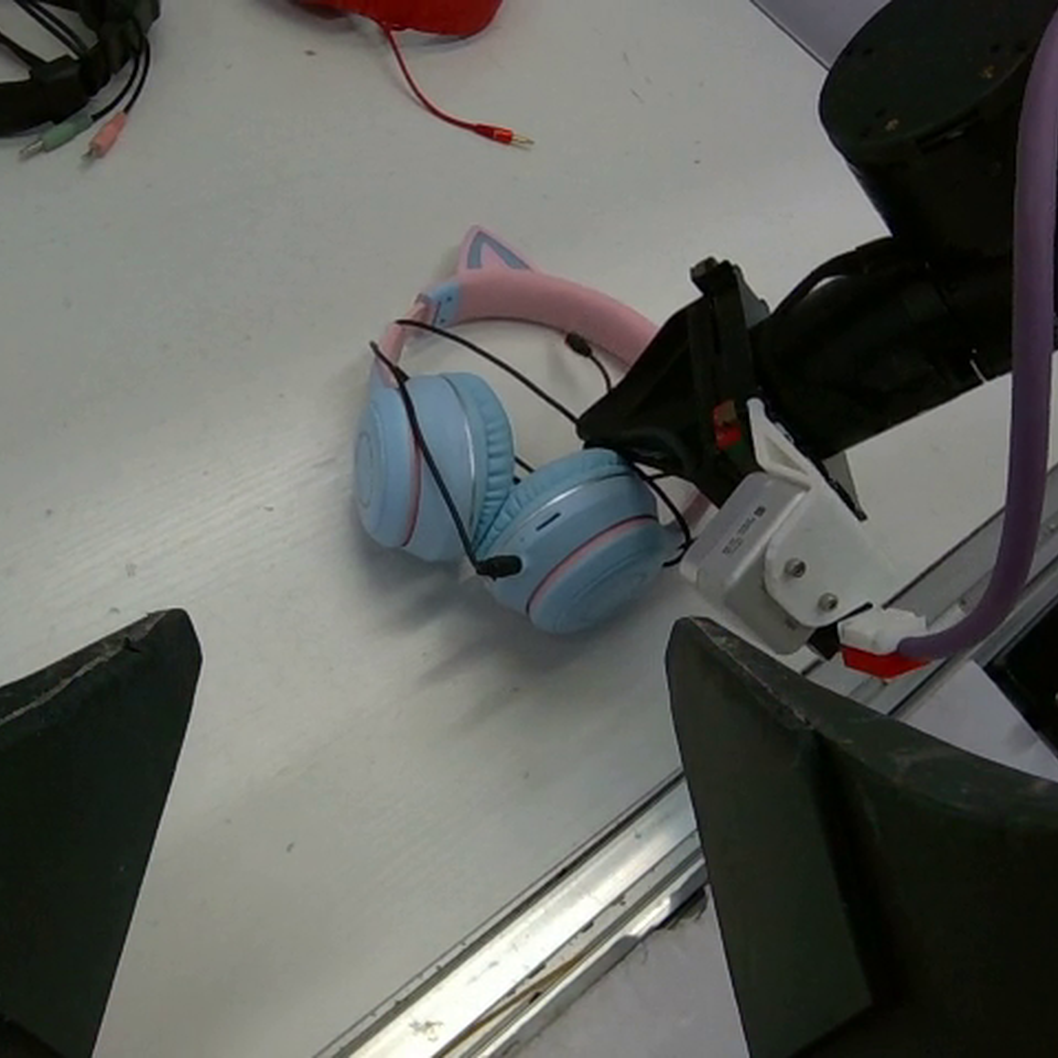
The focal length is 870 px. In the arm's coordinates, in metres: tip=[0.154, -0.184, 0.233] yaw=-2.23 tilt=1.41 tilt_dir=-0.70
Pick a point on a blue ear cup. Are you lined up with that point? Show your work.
Blue ear cup: at (580, 527)
Where the gripper would land if it went straight down: (309, 856)
Error right in the image ~ 0.088 m
Error up in the image ~ 0.115 m
Image right, in the arm's axes = (cos(yaw), sin(yaw)) = (cos(-2.23), sin(-2.23)) = (-0.612, -0.790)
Image up, in the arm's axes = (-sin(yaw), cos(yaw)) = (0.790, -0.612)
Move = error right * image right + error up * image up = 0.088 * (-0.612, -0.790) + 0.115 * (0.790, -0.612) = (0.037, -0.140) m
Target = tip + move = (0.154, -0.184) + (0.037, -0.140) = (0.191, -0.324) m
Distance to move = sqrt(0.037**2 + (-0.140)**2) = 0.145 m
Lined up (within 0.02 m)? 0.145 >= 0.02, so no
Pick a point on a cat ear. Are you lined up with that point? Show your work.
Cat ear: at (483, 252)
Where the gripper would land if it went straight down: (309, 856)
Error right in the image ~ 0.064 m
Error up in the image ~ 0.320 m
Image right, in the arm's axes = (cos(yaw), sin(yaw)) = (cos(-2.23), sin(-2.23)) = (-0.612, -0.790)
Image up, in the arm's axes = (-sin(yaw), cos(yaw)) = (0.790, -0.612)
Move = error right * image right + error up * image up = 0.064 * (-0.612, -0.790) + 0.320 * (0.790, -0.612) = (0.214, -0.246) m
Target = tip + move = (0.154, -0.184) + (0.214, -0.246) = (0.368, -0.430) m
Distance to move = sqrt(0.214**2 + (-0.246)**2) = 0.326 m
Lined up (within 0.02 m)? 0.326 >= 0.02, so no
